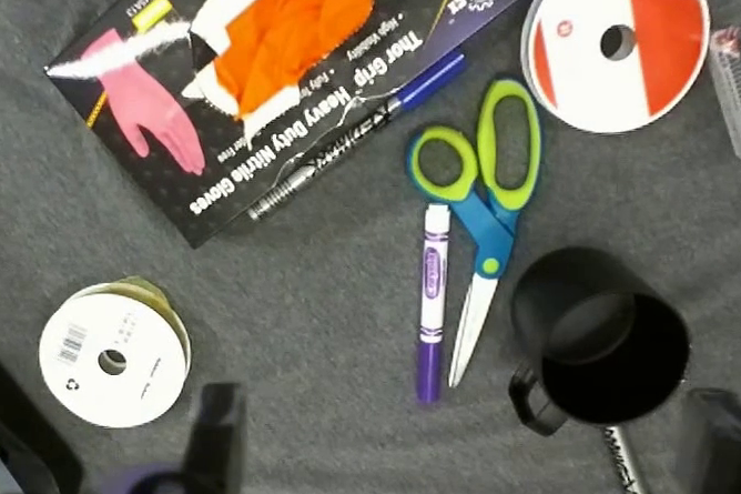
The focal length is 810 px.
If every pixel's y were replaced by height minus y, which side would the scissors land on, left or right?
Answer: right
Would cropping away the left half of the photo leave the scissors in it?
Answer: yes
